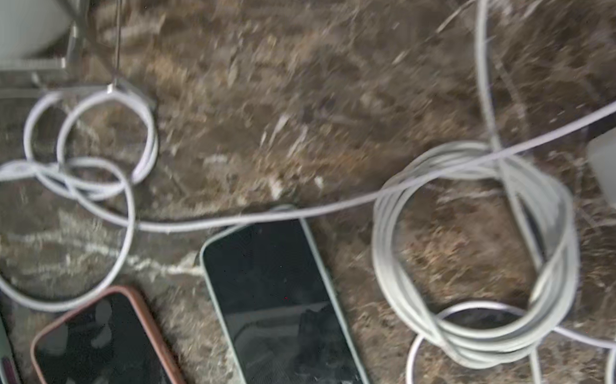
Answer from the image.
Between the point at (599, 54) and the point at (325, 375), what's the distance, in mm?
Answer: Taking depth into account, the point at (599, 54) and the point at (325, 375) are 278 millimetres apart.
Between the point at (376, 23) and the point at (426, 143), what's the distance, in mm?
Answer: Taking depth into account, the point at (376, 23) and the point at (426, 143) are 91 millimetres apart.
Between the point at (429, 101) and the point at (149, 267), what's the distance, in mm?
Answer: Taking depth into account, the point at (429, 101) and the point at (149, 267) are 224 millimetres apart.
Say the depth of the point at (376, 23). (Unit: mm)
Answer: Relative to the camera, the point at (376, 23) sits at a depth of 255 millimetres.
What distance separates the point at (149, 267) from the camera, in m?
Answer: The distance between the lens and the point at (149, 267) is 0.242 metres.
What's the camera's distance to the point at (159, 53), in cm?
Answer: The camera is separated from the point at (159, 53) by 27.4 centimetres.
